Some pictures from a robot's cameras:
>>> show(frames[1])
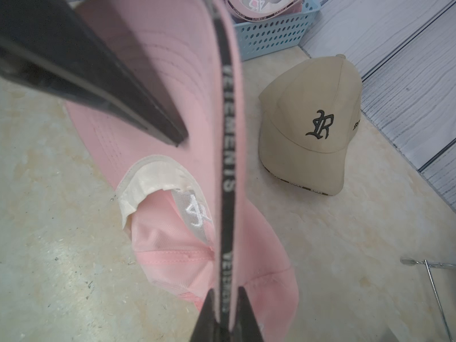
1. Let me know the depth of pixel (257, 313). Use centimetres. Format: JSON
{"estimate_cm": 10.2}
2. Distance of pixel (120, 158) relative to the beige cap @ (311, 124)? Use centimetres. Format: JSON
{"estimate_cm": 28.6}
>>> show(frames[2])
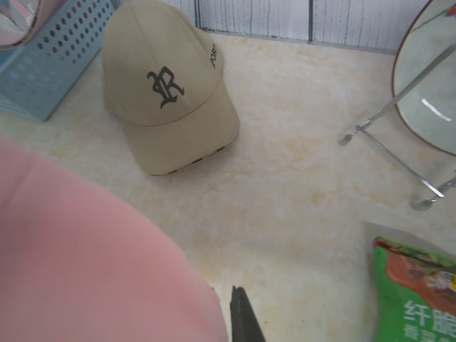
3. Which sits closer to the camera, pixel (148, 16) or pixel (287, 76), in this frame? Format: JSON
{"estimate": "pixel (148, 16)"}
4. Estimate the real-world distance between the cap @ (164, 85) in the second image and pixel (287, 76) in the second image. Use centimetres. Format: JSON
{"estimate_cm": 20.0}
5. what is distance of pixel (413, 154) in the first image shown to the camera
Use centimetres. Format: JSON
{"estimate_cm": 41.9}
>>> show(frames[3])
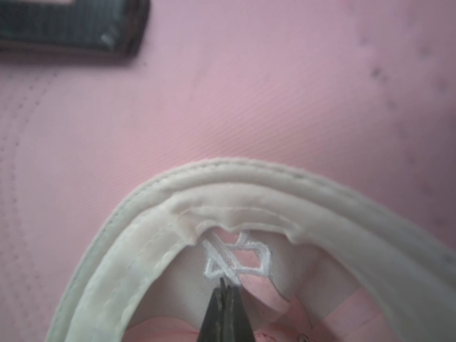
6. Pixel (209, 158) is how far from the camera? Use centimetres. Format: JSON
{"estimate_cm": 6.2}
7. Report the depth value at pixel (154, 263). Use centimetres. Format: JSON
{"estimate_cm": 7.5}
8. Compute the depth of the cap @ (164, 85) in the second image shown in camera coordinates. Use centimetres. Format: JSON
{"estimate_cm": 25.0}
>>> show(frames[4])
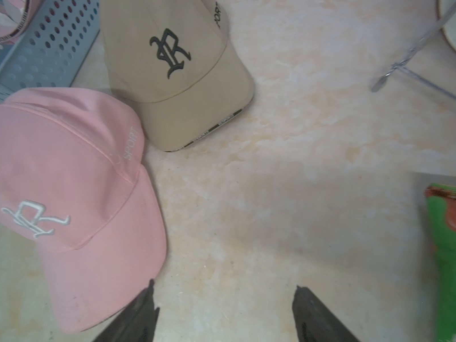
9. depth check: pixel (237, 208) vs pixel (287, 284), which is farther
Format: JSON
{"estimate": "pixel (237, 208)"}
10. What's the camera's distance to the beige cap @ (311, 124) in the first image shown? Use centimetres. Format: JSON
{"estimate_cm": 31.9}
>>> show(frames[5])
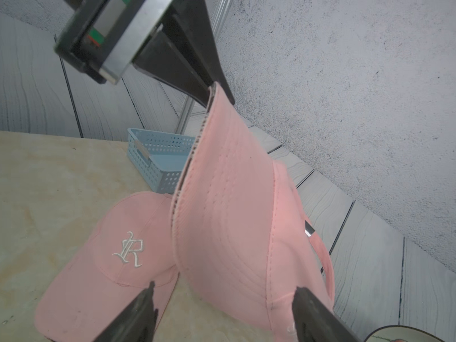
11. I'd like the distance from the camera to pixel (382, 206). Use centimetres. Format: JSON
{"estimate_cm": 47.4}
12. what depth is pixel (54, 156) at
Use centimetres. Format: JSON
{"estimate_cm": 43.6}
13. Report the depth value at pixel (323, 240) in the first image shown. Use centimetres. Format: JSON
{"estimate_cm": 30.2}
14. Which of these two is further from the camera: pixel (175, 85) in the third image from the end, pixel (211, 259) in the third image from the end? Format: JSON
{"estimate": "pixel (211, 259) in the third image from the end"}
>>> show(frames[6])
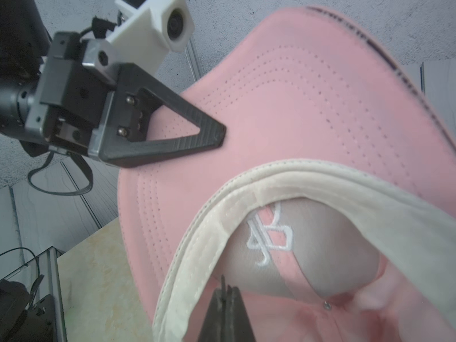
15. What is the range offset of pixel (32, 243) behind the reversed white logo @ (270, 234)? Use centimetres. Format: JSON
{"estimate_cm": 43.8}
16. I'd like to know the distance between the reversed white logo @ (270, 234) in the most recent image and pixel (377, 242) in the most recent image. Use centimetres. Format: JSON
{"estimate_cm": 4.6}
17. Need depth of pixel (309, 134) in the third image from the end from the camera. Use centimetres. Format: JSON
{"estimate_cm": 23.7}
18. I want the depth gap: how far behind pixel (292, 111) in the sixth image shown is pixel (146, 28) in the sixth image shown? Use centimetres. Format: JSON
{"estimate_cm": 4.4}
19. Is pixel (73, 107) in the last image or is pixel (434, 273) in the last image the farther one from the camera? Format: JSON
{"estimate": "pixel (73, 107) in the last image"}
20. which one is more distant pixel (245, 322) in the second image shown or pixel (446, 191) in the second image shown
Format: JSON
{"estimate": "pixel (446, 191) in the second image shown"}
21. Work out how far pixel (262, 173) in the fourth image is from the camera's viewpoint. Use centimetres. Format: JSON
{"estimate_cm": 23.1}
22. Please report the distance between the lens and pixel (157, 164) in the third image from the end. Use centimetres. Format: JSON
{"estimate_cm": 26.2}
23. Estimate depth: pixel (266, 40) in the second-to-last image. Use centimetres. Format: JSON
{"estimate_cm": 63.4}
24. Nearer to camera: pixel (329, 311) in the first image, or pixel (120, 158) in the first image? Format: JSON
{"estimate": "pixel (120, 158) in the first image"}
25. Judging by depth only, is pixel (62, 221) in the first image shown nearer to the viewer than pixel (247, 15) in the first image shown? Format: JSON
{"estimate": true}
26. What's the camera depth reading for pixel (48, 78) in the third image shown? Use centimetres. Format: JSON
{"estimate_cm": 6.5}
